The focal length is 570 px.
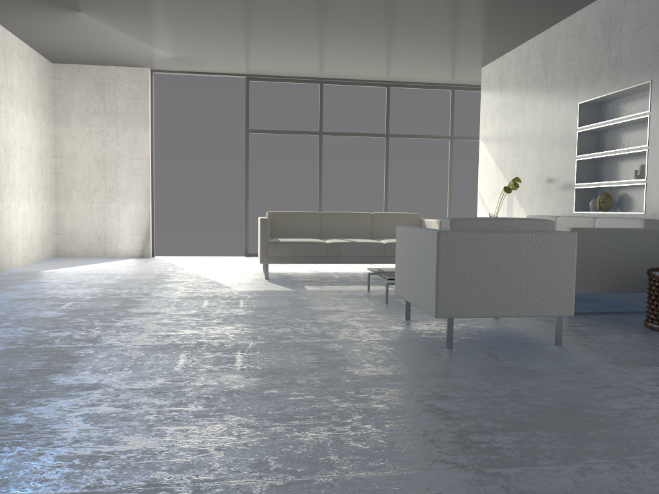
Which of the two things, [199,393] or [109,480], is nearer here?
[109,480]

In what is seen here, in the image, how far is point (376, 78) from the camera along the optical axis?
25.9 ft

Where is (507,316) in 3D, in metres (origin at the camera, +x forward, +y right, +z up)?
(2.90, 0.90, -0.35)

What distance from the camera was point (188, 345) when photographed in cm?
287

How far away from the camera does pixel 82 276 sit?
18.3ft

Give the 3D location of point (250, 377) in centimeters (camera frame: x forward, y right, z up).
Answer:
(235, -33, -54)

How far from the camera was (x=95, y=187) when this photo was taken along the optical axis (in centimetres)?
748

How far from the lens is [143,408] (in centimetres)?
197

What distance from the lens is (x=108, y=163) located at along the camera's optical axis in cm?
749

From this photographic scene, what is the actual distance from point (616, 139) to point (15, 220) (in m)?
6.04

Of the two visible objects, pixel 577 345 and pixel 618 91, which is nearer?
pixel 577 345

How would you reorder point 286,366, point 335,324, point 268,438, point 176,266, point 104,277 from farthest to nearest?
point 176,266, point 104,277, point 335,324, point 286,366, point 268,438

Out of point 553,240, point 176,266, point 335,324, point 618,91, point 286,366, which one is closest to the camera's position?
point 286,366

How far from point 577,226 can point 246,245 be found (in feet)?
15.0

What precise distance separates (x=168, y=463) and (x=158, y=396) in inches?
22.7

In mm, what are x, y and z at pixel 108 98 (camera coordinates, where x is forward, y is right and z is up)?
(7432, -2879, 1940)

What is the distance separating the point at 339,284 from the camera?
17.1 ft

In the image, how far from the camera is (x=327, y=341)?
298 cm

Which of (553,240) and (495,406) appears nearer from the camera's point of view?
(495,406)

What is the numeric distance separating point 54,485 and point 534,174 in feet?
17.9

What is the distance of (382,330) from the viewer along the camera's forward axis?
3269 millimetres

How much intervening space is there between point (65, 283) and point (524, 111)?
16.0ft

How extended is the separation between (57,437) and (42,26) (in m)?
5.40
